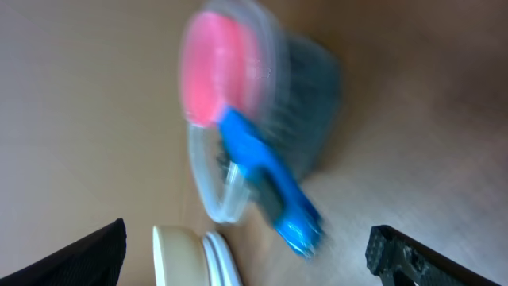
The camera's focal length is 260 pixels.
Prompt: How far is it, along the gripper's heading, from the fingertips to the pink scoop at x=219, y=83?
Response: about 0.078 metres

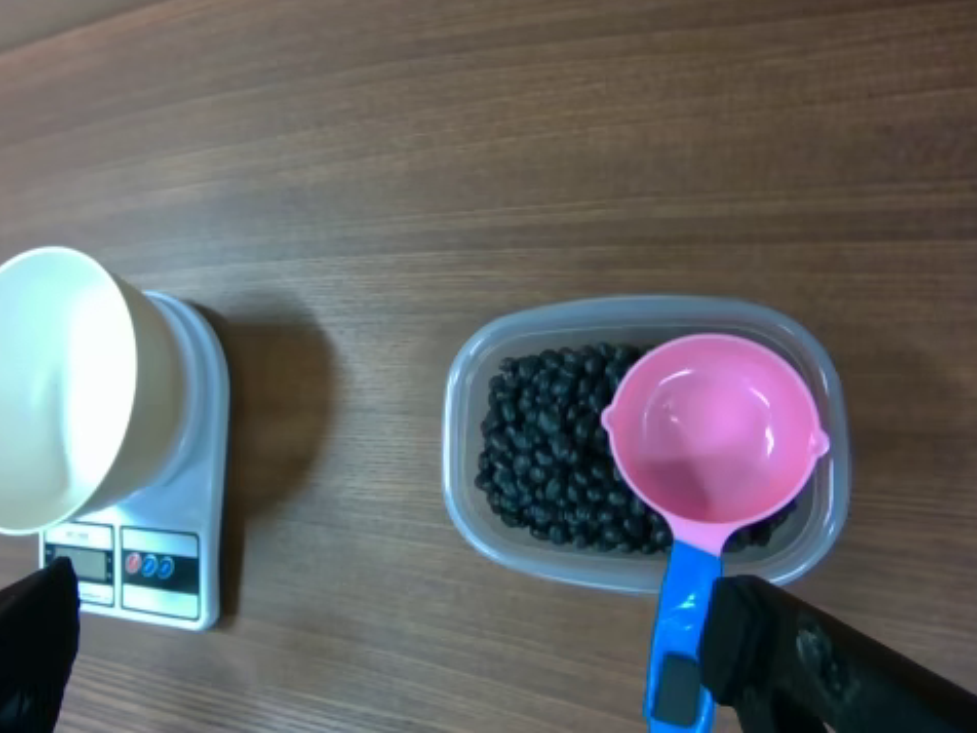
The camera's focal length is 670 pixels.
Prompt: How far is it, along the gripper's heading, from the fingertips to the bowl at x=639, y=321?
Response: about 0.198 metres

